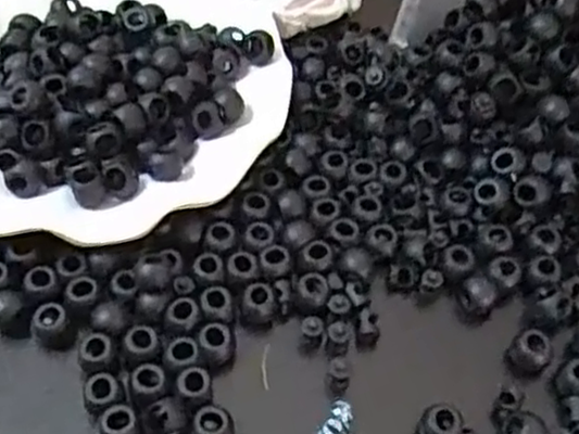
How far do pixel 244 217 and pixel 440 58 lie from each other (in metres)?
0.118

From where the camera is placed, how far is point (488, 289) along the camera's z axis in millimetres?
319

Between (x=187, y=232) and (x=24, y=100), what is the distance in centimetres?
9.0

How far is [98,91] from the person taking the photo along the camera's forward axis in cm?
35.1

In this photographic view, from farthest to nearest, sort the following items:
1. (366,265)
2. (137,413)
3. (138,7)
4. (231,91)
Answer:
1. (138,7)
2. (231,91)
3. (366,265)
4. (137,413)

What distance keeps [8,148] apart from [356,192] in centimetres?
15.0

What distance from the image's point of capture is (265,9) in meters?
0.393

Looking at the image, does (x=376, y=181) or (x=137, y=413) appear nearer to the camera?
(x=137, y=413)

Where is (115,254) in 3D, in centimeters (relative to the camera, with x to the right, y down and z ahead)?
(-6.9, 1.5, 31.6)

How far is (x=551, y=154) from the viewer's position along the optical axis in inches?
13.43

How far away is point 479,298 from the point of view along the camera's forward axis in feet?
1.048

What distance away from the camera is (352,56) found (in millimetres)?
387

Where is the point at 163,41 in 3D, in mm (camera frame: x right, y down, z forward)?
(-59, -82, 371)

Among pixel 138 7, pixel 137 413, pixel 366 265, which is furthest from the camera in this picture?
pixel 138 7

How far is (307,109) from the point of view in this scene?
1.216 ft

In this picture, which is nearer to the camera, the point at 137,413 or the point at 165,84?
the point at 137,413

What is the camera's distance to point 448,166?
1.165ft

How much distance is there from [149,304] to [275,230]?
0.061m

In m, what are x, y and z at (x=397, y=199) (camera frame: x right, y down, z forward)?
(0.046, -0.008, 0.343)

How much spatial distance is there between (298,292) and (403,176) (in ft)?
0.253

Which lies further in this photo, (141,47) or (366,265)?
(141,47)

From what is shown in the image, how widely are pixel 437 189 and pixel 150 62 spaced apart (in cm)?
14.1

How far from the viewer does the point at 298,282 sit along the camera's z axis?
1.039 ft
